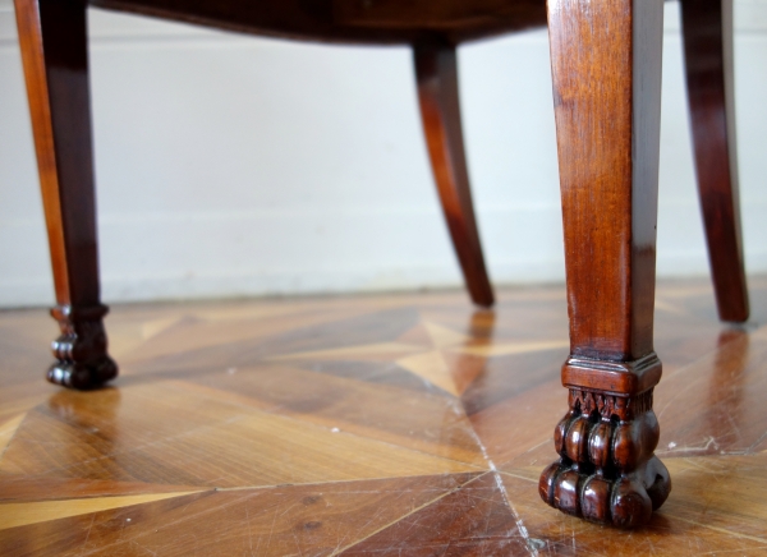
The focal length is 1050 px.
(1) How far is the slender chair leg at pixel (449, 160) from the surface at (184, 124)?
Solution: ~15.5 in
(2) How far is the surface at (142, 271) from the bun-shaped carved foot at pixel (607, 460)?
Solution: ~33.2 in
(3) How far is the surface at (278, 251) from the surface at (582, 364)?
Solution: ~30.9 in
